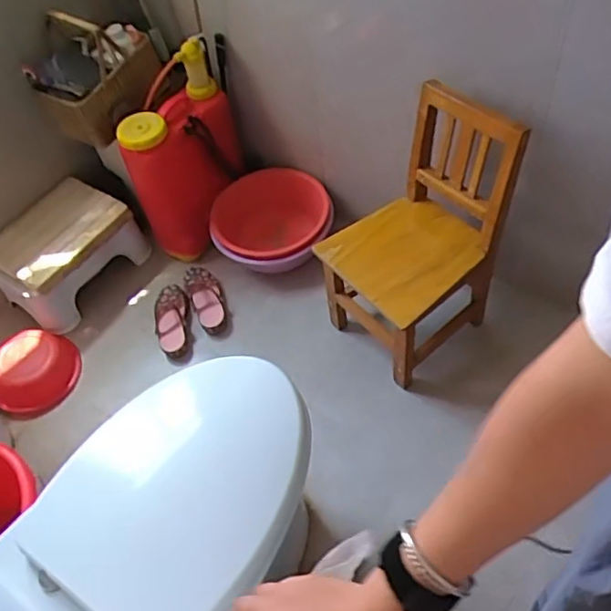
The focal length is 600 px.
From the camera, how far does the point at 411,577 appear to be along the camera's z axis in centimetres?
40.1

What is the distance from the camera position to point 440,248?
137.2cm

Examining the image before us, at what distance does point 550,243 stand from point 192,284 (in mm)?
971

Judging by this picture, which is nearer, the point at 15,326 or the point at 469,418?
the point at 469,418

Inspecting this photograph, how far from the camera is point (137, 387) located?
1605 mm

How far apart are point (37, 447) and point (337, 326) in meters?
0.84

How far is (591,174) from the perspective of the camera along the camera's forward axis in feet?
4.35

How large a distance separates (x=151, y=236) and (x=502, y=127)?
1.07m

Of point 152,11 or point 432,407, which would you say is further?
point 152,11

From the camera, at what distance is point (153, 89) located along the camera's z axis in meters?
1.65

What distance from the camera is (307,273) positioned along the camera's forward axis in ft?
5.79

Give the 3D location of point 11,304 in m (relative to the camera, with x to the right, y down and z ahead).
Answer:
(-0.861, -0.004, 1.761)

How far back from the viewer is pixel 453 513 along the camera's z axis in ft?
1.19

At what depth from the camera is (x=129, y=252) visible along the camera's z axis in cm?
180.5

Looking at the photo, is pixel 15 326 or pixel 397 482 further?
pixel 15 326

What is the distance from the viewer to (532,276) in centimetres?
147.6

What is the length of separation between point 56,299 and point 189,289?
1.251 feet

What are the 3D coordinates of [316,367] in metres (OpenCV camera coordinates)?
(0.029, 0.161, 1.553)

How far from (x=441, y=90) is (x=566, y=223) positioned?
1.438ft

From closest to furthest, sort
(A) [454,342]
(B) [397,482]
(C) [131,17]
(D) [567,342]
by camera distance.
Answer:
1. (D) [567,342]
2. (B) [397,482]
3. (A) [454,342]
4. (C) [131,17]

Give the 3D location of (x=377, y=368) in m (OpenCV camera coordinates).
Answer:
(0.190, 0.166, 1.577)

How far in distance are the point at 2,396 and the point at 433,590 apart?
4.858 ft

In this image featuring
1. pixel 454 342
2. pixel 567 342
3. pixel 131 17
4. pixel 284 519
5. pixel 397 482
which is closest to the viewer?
pixel 567 342
